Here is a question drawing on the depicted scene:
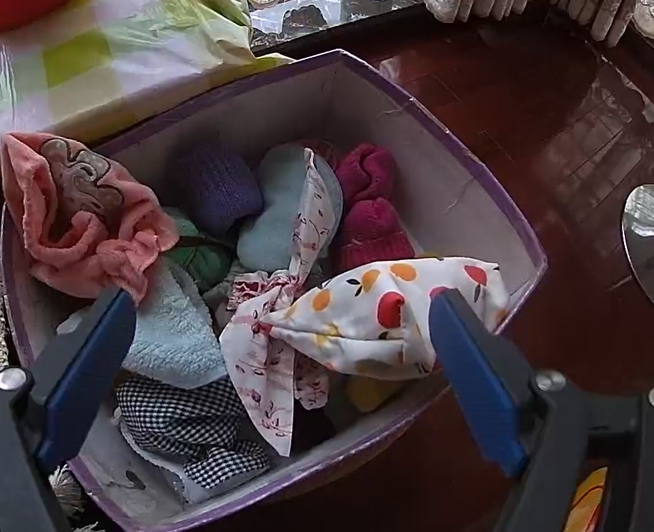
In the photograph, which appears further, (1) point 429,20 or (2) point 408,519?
(1) point 429,20

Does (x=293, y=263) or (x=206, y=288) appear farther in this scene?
(x=206, y=288)

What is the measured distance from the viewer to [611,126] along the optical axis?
1.20 metres

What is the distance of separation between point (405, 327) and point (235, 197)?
0.579 feet

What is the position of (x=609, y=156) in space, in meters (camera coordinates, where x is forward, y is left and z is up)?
(1.129, -0.920, 0.294)

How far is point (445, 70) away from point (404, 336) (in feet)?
3.91

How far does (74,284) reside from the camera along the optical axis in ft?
0.80

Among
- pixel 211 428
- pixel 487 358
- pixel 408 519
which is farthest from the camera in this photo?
pixel 408 519

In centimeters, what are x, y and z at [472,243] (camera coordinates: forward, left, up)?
(31.9, -11.3, 1.4)

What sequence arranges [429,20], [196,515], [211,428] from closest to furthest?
[196,515] → [211,428] → [429,20]

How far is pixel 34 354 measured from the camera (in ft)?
0.69

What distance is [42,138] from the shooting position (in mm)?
221

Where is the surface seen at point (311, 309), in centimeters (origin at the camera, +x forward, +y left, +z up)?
(23.5, 0.8, -2.4)

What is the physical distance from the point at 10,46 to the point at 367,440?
0.41 metres

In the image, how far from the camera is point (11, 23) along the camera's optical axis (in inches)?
10.39

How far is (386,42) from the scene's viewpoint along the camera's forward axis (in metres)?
1.19

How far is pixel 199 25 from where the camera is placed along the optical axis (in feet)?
0.90

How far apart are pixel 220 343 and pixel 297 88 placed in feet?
0.69

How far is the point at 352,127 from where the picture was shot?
0.36 m

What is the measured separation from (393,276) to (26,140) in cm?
23.3

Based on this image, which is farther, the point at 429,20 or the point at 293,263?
the point at 429,20

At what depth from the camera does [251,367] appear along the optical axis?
24.5cm

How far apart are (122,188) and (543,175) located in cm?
108.8
